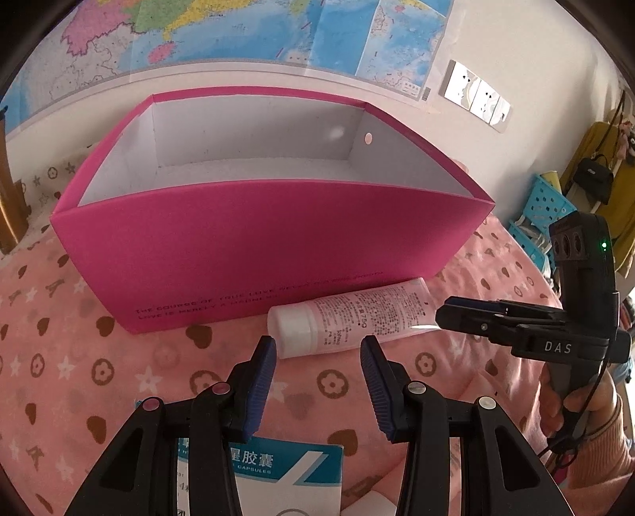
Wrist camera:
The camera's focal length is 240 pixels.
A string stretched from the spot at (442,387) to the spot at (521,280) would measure 28 centimetres.
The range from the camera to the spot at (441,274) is 25 centimetres.
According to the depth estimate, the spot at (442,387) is 16 centimetres from the camera.
